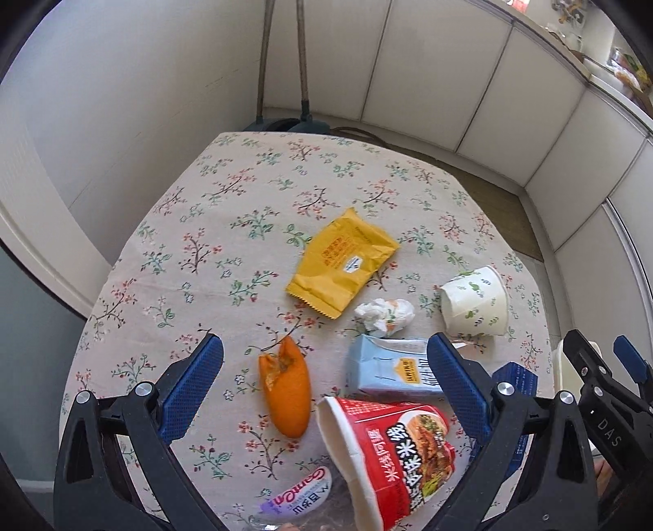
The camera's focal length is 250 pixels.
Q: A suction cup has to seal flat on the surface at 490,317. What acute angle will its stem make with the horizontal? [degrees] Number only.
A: 59
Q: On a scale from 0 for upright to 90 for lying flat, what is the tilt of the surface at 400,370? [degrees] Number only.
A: 62
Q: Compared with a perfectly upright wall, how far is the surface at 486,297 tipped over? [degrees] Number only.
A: 80
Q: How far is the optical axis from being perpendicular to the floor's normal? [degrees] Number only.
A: 58
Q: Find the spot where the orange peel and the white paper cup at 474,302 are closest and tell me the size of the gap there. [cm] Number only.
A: 14.6
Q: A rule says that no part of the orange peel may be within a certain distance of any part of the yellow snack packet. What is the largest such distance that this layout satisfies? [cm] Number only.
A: 3.7
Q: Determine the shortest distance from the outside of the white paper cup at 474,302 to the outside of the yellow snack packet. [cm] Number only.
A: 6.6
